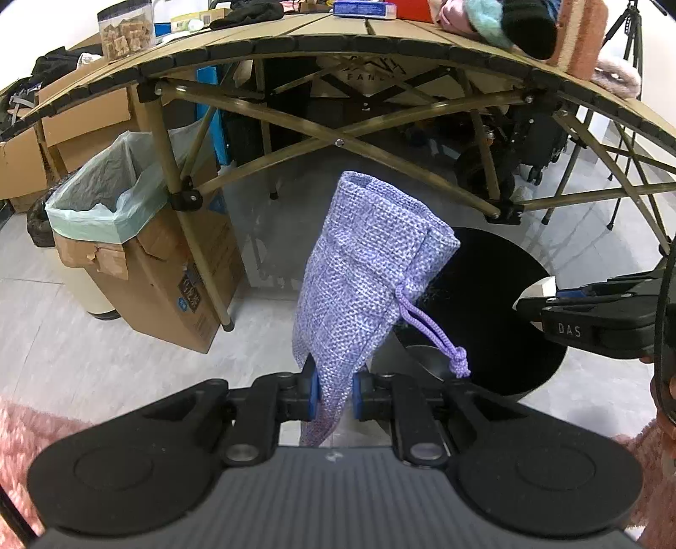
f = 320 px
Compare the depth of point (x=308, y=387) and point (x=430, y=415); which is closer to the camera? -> point (x=430, y=415)
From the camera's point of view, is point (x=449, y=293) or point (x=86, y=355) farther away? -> point (x=86, y=355)
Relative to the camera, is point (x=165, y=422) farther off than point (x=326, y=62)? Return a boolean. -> false
